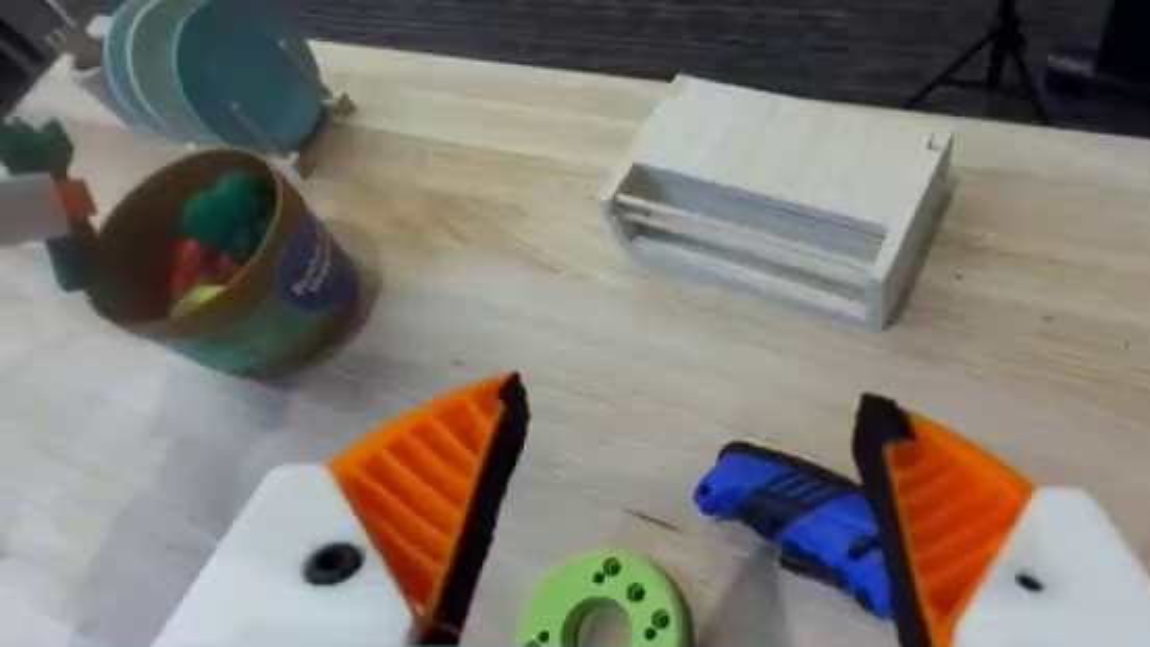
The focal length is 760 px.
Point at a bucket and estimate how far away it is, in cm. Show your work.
Location: (256, 331)
Edges: (139, 187), (297, 365)
Size in pixels = √((297 - 139)² + (365 - 187)²) = 238 px
Physical size ≈ 15.7 cm
Depth = focal length · physical size / size in pixels = 760 · 15.7 / 238 = 50.1 cm
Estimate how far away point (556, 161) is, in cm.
56.6
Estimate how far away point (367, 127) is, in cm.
63.4
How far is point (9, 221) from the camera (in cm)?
38.7
